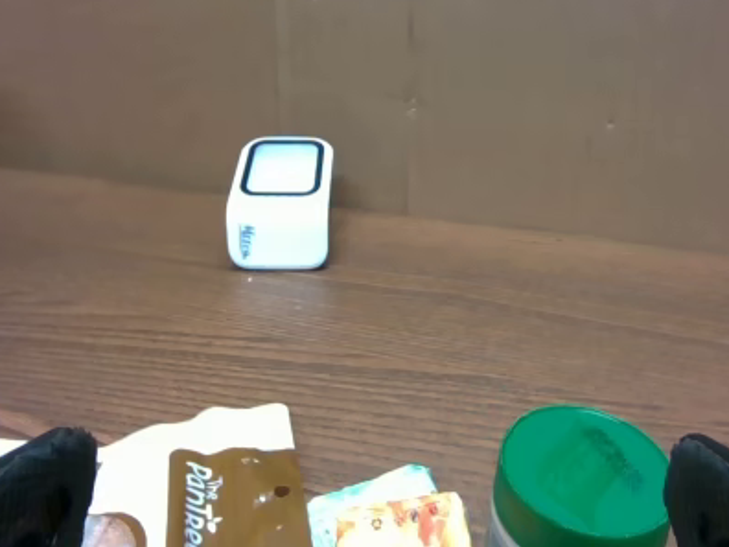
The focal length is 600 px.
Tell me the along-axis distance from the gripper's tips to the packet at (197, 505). about 13cm
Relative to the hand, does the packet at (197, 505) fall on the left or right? left
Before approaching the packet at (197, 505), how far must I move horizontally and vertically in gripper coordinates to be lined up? 9cm to the left; 16cm down
